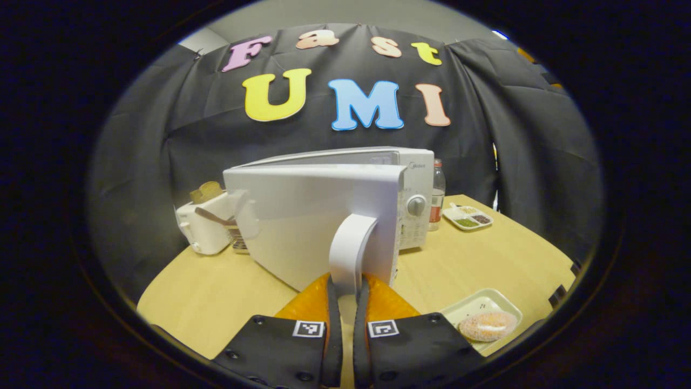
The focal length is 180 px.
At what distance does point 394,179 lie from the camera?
0.108 m

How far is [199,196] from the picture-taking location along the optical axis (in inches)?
15.73

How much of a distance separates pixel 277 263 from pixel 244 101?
829 mm

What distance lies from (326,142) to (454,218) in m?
0.638

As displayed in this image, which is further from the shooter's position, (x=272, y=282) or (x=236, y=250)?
(x=236, y=250)

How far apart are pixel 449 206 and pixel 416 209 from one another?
37.6cm

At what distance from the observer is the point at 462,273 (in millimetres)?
288

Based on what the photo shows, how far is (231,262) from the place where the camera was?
0.377 metres

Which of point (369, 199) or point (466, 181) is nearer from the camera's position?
point (369, 199)

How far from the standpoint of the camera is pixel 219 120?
0.594 m

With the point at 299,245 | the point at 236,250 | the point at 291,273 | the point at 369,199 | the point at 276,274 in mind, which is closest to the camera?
the point at 369,199

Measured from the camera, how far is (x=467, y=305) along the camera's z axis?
19.2 cm

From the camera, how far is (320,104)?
2.287 feet

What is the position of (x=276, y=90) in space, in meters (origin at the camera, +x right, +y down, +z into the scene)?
(-0.332, -0.589, 0.637)

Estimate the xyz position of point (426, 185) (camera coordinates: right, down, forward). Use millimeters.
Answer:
(170, -29, 330)

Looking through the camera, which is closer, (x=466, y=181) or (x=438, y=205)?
(x=438, y=205)

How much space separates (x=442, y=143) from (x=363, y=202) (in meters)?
0.913

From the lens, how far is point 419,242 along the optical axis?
0.389 m

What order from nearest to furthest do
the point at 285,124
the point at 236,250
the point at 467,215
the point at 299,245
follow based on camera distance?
the point at 299,245 → the point at 236,250 → the point at 467,215 → the point at 285,124

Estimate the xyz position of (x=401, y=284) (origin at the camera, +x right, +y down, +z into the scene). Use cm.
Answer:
(11.6, 20.3, 29.8)

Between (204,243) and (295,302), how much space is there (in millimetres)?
476

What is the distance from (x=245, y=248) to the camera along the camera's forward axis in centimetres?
42.2

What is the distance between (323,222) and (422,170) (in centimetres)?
25.5
